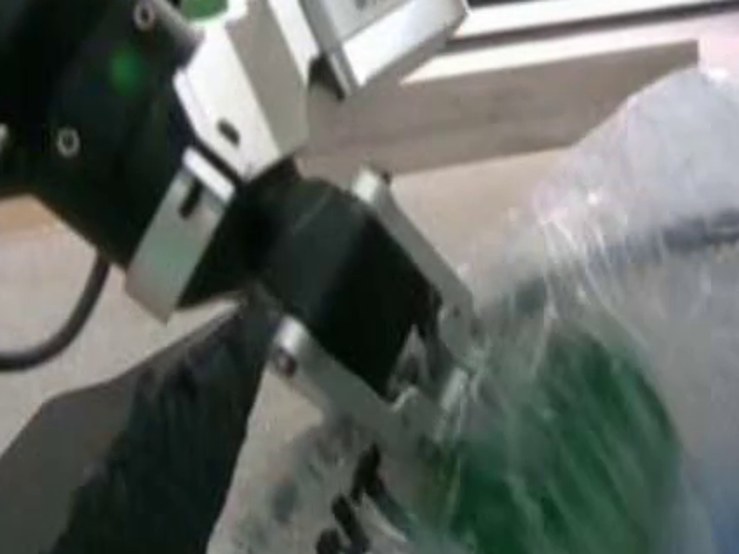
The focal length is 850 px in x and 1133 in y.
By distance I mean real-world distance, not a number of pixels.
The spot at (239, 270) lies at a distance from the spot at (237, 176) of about 19 millimeters.
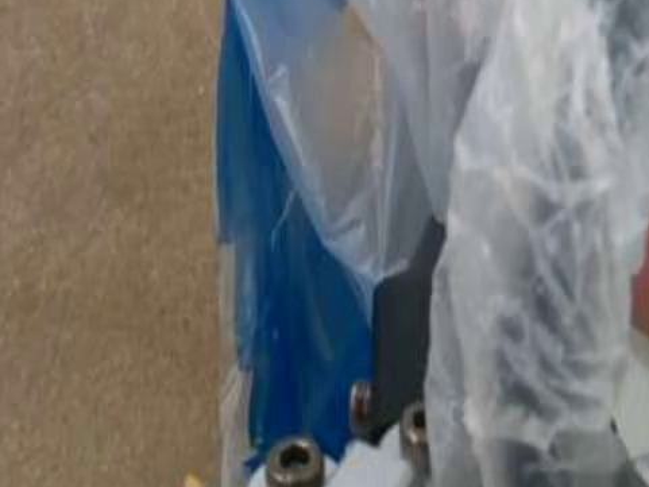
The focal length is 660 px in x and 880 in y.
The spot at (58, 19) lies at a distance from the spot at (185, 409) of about 231 millimeters.
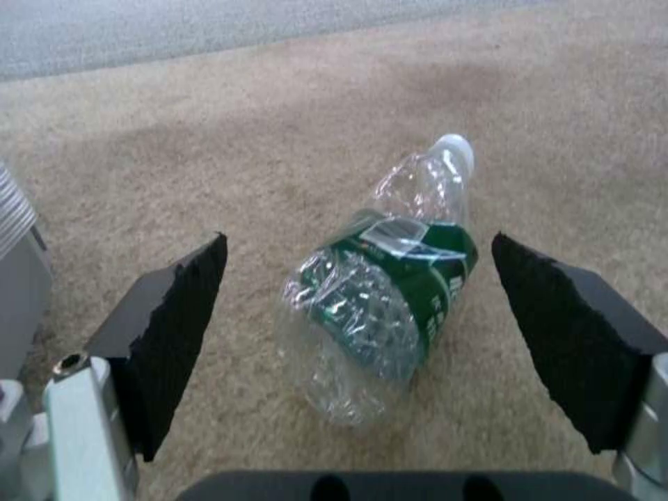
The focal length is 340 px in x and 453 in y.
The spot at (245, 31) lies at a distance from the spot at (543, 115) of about 692 millimeters.
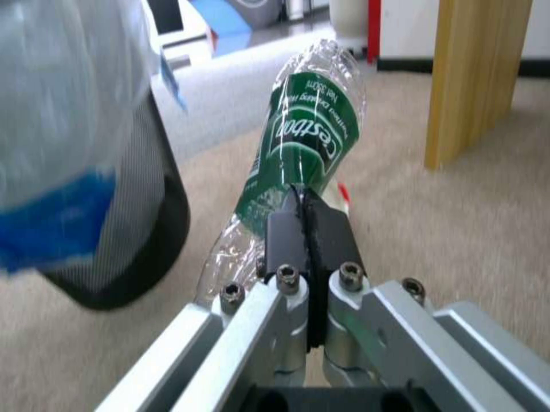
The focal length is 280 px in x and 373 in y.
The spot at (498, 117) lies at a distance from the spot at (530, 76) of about 387 millimeters.
